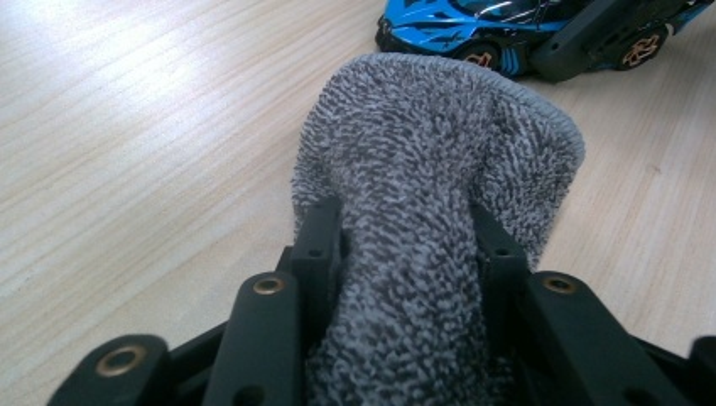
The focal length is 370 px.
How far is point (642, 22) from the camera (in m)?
0.151
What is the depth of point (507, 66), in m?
0.164
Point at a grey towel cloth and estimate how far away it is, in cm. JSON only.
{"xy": [428, 137], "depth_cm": 8.6}
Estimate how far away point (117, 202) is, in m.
0.127
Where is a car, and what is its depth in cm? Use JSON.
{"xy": [558, 38], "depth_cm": 15.2}
